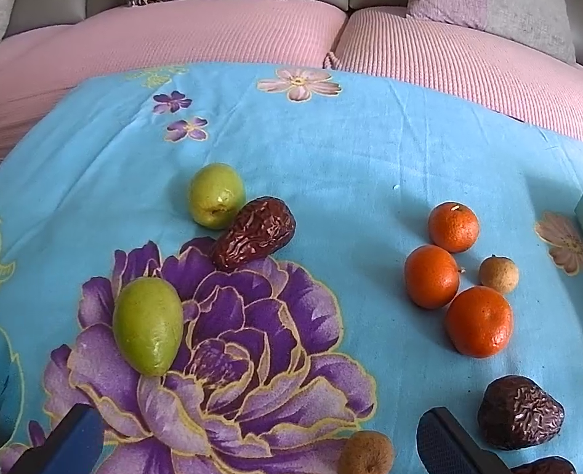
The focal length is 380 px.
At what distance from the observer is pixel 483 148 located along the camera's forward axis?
0.33 metres

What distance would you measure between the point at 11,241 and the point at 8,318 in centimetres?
7.2

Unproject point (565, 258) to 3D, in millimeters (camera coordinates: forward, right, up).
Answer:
(244, 219, -7)

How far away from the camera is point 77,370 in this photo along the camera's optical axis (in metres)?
0.17

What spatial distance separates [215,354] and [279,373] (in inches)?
1.37

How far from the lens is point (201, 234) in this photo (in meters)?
0.24

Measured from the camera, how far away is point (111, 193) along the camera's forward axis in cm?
26.7

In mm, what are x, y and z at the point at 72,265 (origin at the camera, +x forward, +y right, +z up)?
(216, -142, -14)

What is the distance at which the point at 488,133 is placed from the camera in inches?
13.80

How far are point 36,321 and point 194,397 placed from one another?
0.372ft

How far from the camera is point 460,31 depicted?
23.81 inches

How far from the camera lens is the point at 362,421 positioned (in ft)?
0.54

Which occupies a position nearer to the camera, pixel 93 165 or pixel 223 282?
pixel 223 282

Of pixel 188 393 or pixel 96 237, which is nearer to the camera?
pixel 188 393

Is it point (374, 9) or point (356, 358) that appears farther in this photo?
point (374, 9)

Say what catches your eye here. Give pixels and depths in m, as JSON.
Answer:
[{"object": "desk", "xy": [375, 157], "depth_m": 0.306}, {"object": "small round brown fruit", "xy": [499, 273], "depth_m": 0.207}, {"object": "long brown date", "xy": [253, 239], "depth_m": 0.214}]

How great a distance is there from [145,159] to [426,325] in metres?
0.25

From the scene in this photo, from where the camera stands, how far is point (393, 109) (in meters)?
0.36
